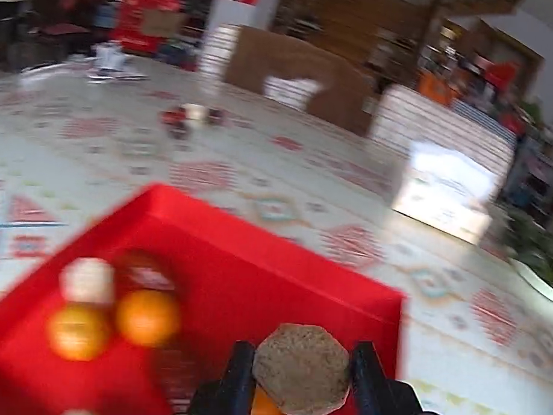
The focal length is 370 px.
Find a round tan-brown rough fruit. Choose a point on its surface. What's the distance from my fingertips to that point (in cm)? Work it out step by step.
Where the fingertips would meet: pixel (303, 351), depth ≈ 13.1 cm
Round tan-brown rough fruit: pixel (300, 364), depth ≈ 11.4 cm
Ahead = object depth − fingertip depth = 11.4 − 13.1 = -1.7 cm
Right of the fingertips ≈ -0.1 cm
Down from the fingertips ≈ 0.0 cm
Total distance = √(ahead² + right² + down²) = √((-1.7)² + (-0.1)² + 0.0²) = 1.7 cm
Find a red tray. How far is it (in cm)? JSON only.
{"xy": [243, 279], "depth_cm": 28.9}
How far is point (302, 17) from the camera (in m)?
3.299
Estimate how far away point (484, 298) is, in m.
0.407
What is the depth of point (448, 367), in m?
0.292
